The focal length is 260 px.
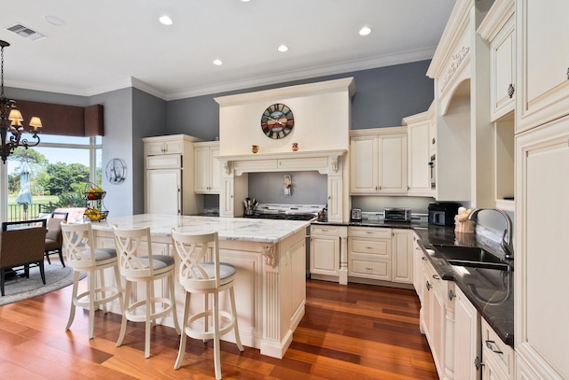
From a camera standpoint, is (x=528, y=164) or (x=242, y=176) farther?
(x=242, y=176)

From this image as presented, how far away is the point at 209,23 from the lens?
3.36 m

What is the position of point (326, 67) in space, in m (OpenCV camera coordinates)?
(0.72, -2.08, 4.51)

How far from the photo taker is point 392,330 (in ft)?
8.66

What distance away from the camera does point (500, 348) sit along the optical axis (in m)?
1.06

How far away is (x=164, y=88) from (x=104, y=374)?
5142 millimetres

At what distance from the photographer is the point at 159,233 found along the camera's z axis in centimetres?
235

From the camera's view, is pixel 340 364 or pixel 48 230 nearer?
pixel 340 364

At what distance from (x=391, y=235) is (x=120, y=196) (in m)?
5.03

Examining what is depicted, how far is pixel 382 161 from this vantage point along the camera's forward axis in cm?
400

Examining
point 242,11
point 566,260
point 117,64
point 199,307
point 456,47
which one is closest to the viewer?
point 566,260

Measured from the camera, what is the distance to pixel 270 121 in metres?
4.48

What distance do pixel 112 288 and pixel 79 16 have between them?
128 inches

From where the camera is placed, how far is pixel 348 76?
4.46 metres

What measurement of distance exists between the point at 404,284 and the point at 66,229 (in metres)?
4.09

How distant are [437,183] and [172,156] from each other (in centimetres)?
445

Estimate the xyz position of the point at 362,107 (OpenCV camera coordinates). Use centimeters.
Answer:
(130, -137, 441)

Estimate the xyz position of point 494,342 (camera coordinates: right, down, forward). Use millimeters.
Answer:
(892, 646, 1117)

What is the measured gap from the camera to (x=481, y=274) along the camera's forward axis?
5.18 feet

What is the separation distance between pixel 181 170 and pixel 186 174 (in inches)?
4.4

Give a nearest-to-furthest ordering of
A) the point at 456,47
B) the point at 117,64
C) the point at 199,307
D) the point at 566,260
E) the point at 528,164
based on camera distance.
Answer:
the point at 566,260, the point at 528,164, the point at 456,47, the point at 199,307, the point at 117,64

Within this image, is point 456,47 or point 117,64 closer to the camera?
point 456,47

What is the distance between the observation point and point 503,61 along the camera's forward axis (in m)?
1.48
